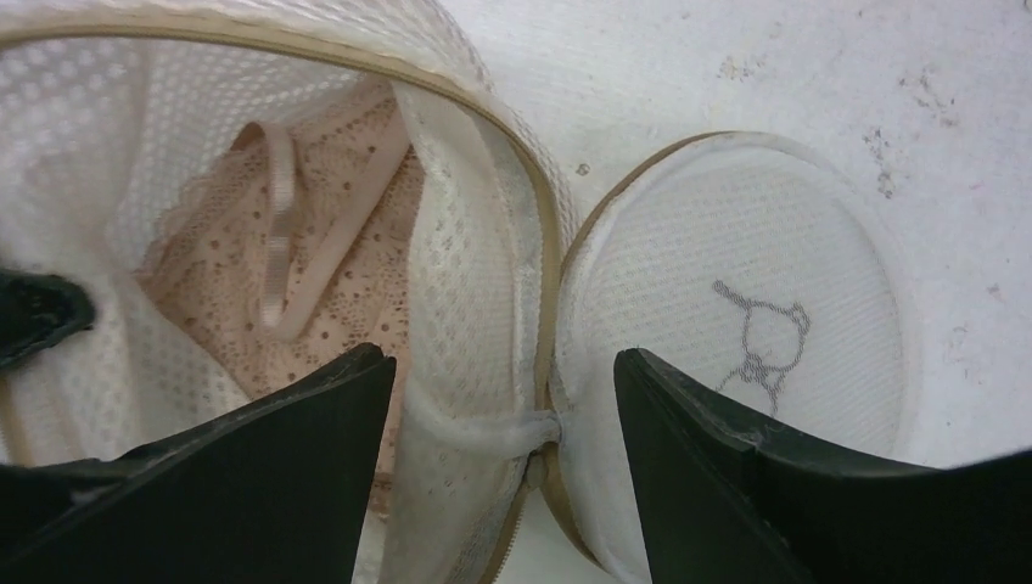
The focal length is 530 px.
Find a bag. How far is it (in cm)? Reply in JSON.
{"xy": [206, 157], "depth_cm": 16.3}
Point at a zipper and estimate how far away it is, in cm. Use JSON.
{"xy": [209, 29], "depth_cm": 10.1}
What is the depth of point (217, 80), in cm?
14.5
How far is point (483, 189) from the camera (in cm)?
12.6
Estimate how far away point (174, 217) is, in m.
0.168
